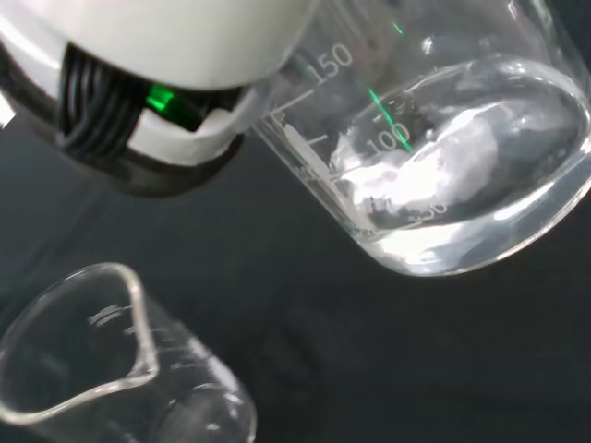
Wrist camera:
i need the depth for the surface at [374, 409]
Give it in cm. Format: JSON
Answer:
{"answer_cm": 26}
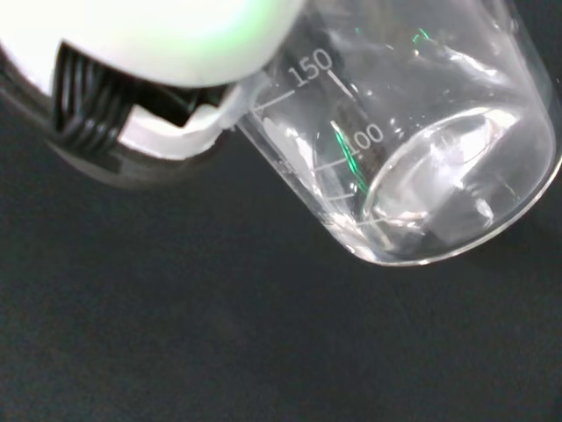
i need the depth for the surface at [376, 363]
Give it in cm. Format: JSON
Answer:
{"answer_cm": 23}
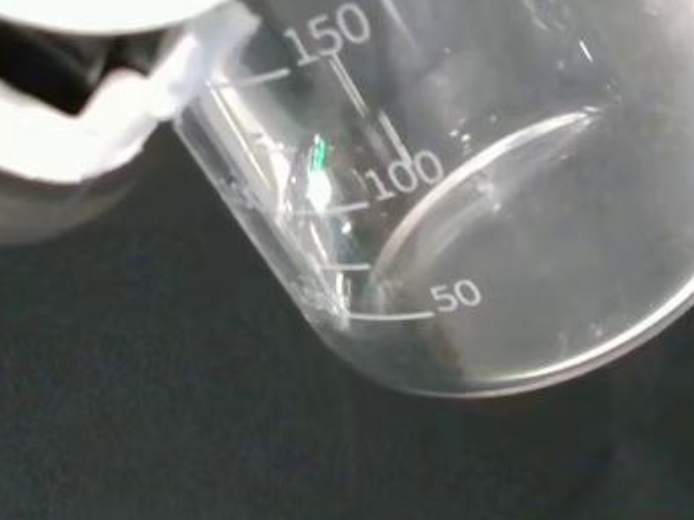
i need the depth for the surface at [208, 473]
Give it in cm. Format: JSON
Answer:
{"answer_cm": 28}
